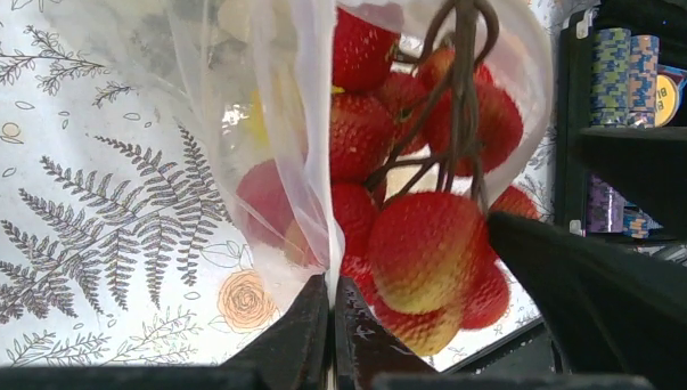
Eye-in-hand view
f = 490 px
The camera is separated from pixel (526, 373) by 43.3 cm.
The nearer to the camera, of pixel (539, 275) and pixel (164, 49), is pixel (539, 275).
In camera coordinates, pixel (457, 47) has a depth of 15.6 cm.
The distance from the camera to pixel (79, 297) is 26.1 cm.
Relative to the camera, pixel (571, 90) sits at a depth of 43.7 cm.
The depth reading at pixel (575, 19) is 43.2 cm.
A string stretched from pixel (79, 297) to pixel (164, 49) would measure 14.7 cm.
